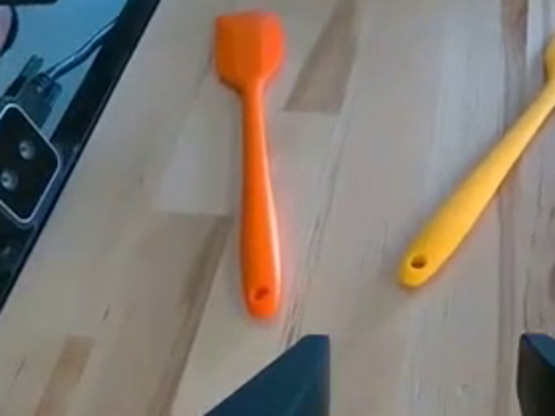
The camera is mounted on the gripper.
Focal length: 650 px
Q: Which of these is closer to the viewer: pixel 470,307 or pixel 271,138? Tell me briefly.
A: Should be pixel 470,307.
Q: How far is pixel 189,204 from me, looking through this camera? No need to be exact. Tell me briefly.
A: 323 mm from the camera.
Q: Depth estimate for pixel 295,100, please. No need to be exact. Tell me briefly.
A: Depth: 352 mm.
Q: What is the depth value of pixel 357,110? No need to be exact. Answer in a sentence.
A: I'd say 339 mm.
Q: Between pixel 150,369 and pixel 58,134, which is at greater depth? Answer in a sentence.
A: That would be pixel 58,134.
